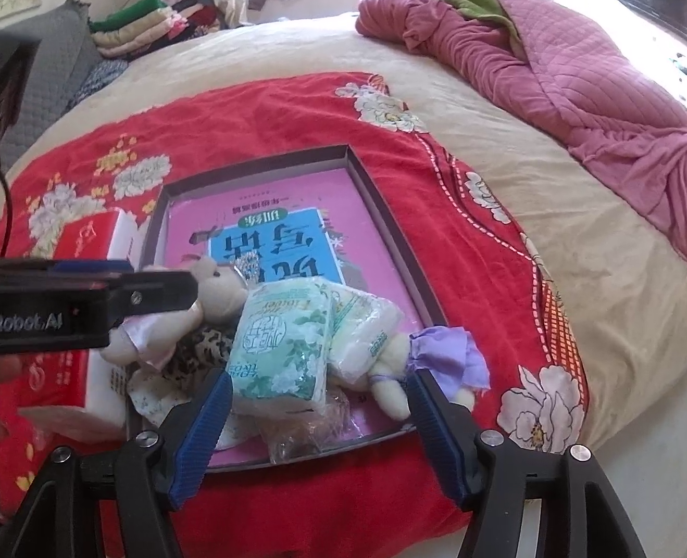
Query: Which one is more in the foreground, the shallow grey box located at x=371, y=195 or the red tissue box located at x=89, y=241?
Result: the red tissue box
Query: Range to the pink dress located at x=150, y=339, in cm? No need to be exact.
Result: 15 centimeters
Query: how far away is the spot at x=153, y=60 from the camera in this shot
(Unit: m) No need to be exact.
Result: 1.03 meters
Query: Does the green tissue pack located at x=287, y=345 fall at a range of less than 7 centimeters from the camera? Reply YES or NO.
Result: NO
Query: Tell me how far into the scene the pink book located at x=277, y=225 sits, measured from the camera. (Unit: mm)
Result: 311 millimeters
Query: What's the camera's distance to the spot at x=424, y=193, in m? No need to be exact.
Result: 0.34 meters
